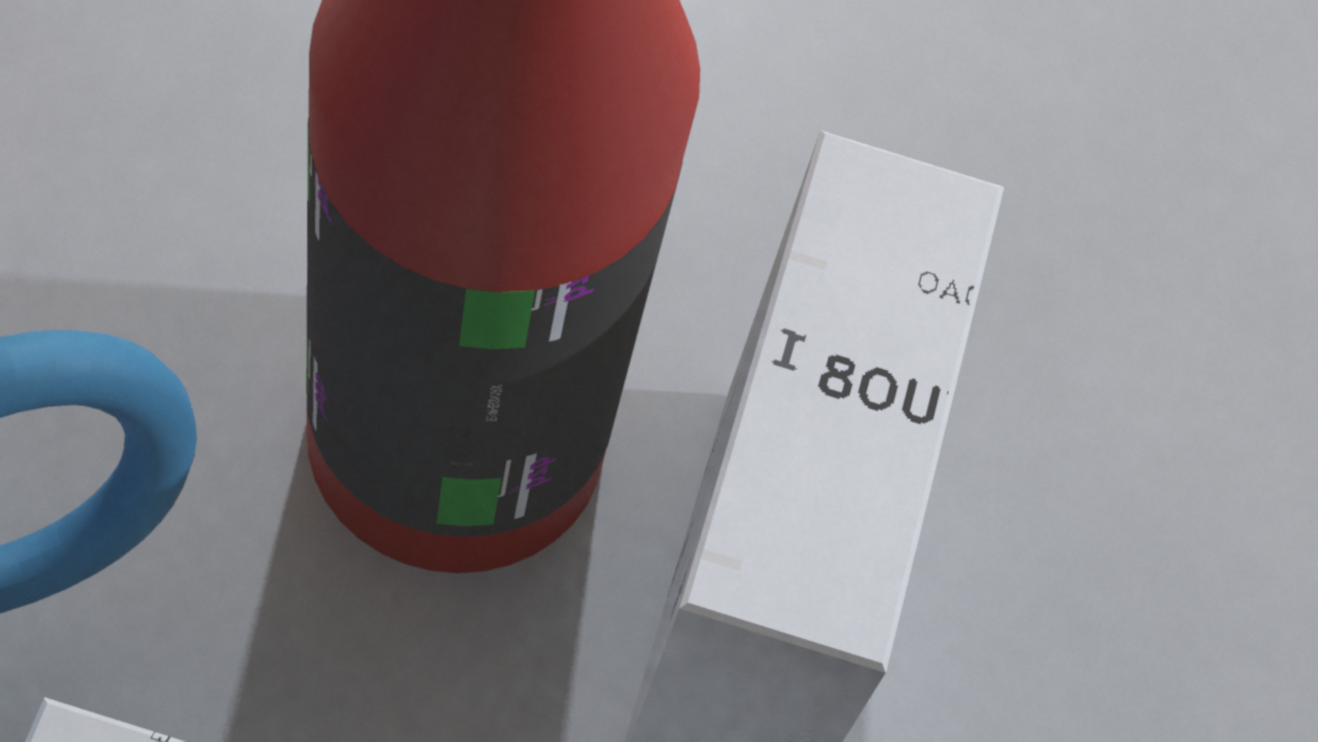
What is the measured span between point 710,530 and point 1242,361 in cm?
15.8

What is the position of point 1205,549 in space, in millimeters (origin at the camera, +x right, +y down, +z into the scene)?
(94, 31, 406)

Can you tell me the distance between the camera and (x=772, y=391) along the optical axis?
12.32 inches

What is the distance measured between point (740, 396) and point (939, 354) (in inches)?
1.08

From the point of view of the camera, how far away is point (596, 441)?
0.365 metres

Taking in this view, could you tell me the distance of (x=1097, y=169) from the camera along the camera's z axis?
0.440m

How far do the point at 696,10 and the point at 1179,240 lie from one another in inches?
3.93

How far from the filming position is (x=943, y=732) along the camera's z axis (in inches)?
15.10

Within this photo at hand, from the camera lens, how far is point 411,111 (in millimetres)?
281

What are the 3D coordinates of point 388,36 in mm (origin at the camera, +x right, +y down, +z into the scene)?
(-32, -40, 279)

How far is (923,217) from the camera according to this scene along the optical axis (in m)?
0.329

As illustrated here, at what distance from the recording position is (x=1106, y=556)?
15.84 inches

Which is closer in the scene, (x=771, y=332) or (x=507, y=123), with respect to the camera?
(x=507, y=123)

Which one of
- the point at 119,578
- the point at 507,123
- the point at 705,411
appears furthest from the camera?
the point at 705,411

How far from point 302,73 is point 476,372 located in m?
0.123

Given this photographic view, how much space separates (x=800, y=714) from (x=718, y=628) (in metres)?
0.024

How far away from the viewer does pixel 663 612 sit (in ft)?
1.248

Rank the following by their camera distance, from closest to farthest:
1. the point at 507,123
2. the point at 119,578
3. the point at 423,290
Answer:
the point at 507,123
the point at 423,290
the point at 119,578

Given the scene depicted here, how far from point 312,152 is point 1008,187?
16.8 cm

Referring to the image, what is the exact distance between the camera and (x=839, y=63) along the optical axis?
1.454 feet

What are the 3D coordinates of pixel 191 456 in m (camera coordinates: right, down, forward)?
(-0.066, 0.012, 0.332)

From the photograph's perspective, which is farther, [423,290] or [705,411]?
[705,411]

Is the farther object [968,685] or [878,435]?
[968,685]
